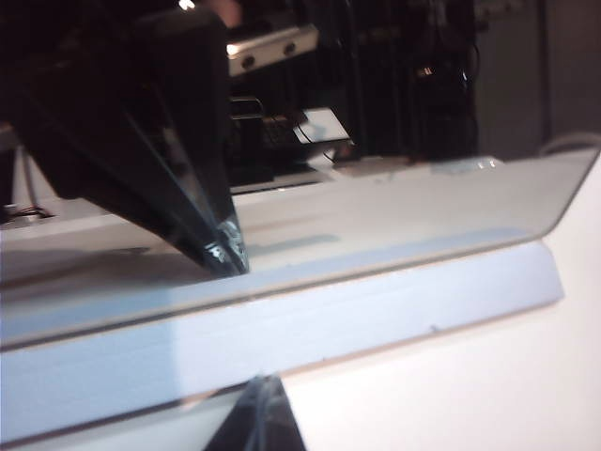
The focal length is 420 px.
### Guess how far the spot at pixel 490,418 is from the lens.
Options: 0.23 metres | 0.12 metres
0.12 metres

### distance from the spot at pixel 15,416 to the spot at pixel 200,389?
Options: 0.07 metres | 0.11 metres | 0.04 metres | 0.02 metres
0.04 metres

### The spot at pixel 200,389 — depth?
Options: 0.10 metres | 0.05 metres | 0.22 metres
0.10 metres

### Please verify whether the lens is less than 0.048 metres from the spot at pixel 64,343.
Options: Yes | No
No

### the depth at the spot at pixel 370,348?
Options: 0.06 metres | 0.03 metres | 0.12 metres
0.12 metres

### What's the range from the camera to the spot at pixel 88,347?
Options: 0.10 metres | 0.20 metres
0.10 metres

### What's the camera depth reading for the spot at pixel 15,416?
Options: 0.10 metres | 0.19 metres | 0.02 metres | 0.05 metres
0.10 metres

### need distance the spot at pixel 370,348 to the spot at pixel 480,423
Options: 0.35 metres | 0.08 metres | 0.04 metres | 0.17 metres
0.04 metres

